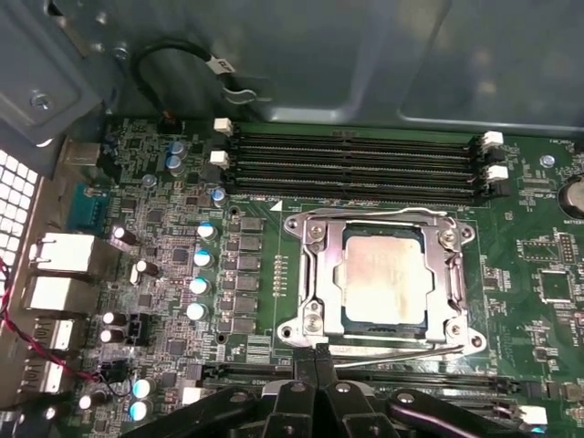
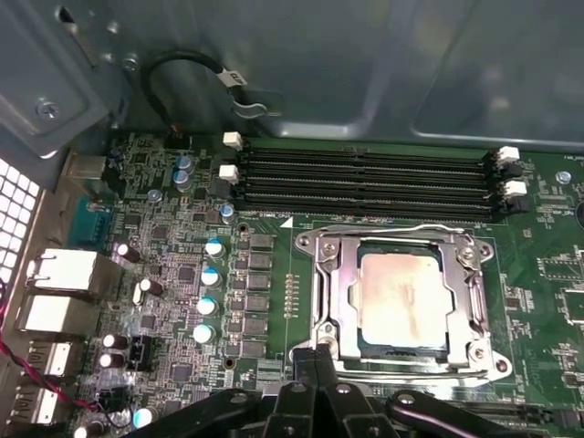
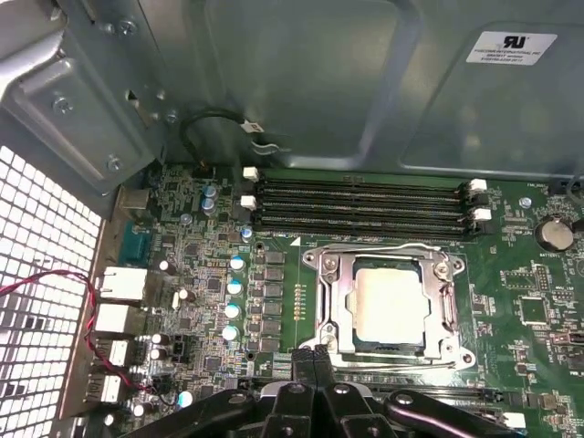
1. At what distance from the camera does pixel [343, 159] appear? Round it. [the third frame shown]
25cm
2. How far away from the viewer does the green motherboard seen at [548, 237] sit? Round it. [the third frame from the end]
20cm
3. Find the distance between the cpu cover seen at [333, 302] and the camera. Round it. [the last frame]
22cm
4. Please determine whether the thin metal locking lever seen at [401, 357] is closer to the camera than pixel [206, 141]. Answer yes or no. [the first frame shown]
yes
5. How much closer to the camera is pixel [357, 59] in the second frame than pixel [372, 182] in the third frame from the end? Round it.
4cm
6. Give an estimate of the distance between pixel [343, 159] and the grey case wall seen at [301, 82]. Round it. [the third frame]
8cm
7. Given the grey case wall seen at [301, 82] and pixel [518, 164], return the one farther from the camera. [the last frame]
pixel [518, 164]
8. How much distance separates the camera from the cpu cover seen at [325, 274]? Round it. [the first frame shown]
18cm
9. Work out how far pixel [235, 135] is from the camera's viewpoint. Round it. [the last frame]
22cm
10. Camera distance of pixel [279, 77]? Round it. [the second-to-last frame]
17cm
